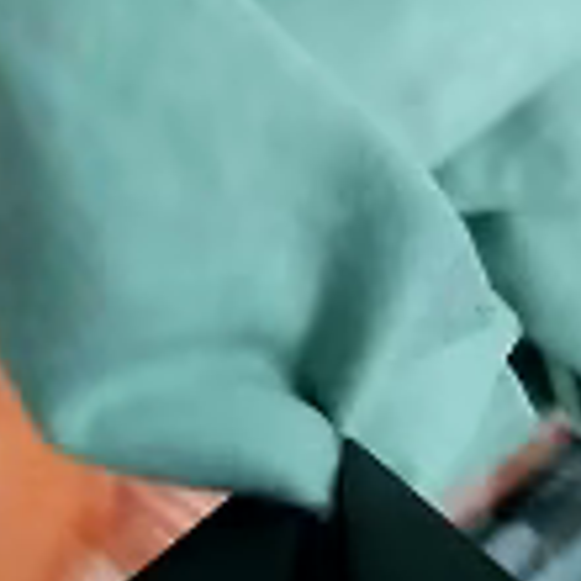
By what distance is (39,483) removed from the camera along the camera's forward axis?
29.7cm

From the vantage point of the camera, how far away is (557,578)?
0.54 metres

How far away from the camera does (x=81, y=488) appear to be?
1.013 feet

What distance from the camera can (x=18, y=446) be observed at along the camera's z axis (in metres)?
0.29
